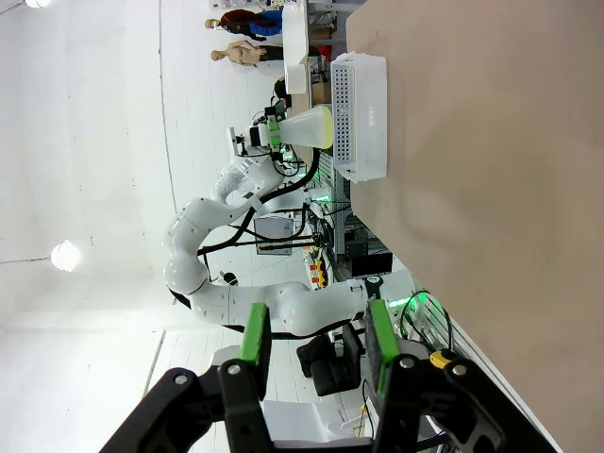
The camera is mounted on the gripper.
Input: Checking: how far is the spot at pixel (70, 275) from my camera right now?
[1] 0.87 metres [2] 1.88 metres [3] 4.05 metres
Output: [3] 4.05 metres
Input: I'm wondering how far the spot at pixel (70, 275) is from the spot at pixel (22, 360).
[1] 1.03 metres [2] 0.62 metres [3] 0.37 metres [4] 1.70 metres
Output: [4] 1.70 metres
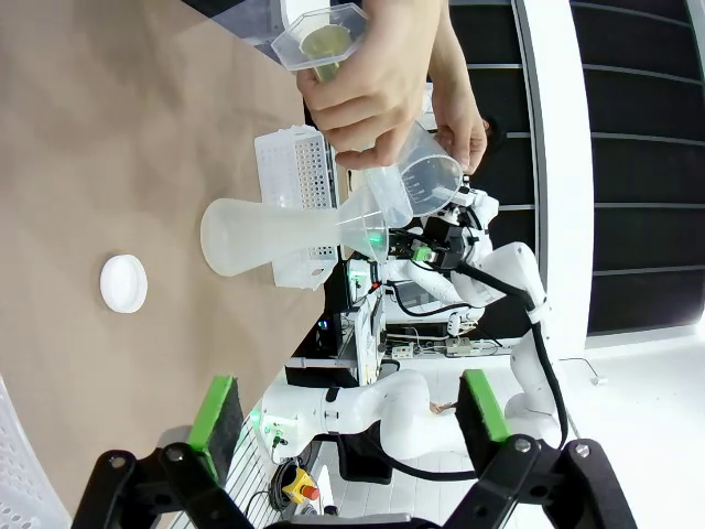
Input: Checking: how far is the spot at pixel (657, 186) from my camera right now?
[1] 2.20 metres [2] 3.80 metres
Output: [2] 3.80 metres
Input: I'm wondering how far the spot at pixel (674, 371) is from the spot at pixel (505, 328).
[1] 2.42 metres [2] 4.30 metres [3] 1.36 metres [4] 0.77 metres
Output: [1] 2.42 metres
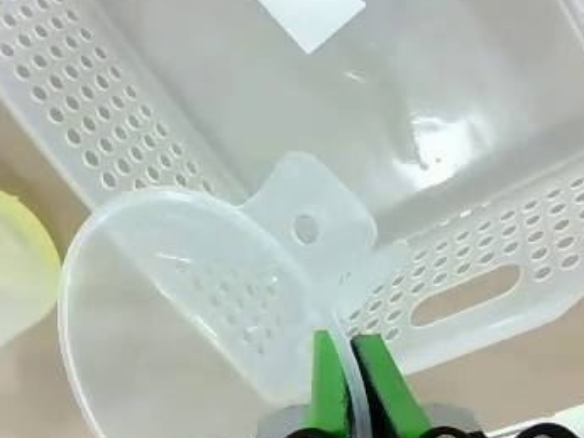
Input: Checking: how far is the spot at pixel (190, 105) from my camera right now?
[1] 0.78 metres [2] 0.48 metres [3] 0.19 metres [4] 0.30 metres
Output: [4] 0.30 metres
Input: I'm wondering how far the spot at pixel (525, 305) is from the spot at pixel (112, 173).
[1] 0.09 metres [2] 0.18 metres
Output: [2] 0.18 metres
